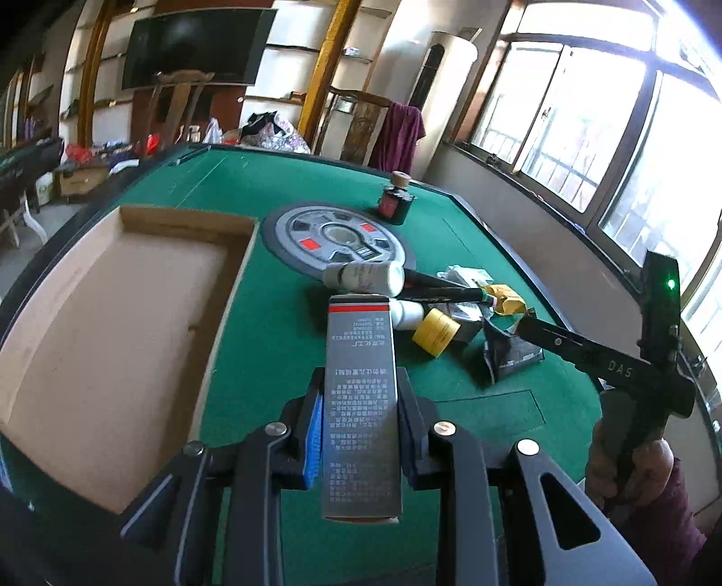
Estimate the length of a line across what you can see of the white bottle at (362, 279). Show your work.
True size ≈ 8.4 cm
Edge pixels: (322, 279), (404, 279)
Apparent size = 404 − 322 = 82 px
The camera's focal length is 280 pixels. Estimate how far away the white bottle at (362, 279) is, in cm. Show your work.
Distance from the camera = focal length × true size ÷ apparent size = 280 × 8.4 ÷ 82 = 28.7 cm
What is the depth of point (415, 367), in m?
0.255
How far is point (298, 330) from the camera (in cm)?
24.7
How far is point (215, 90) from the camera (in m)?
1.458
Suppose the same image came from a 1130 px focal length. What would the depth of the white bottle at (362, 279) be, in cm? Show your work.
Distance from the camera = focal length × true size ÷ apparent size = 1130 × 8.4 ÷ 82 = 115.8 cm
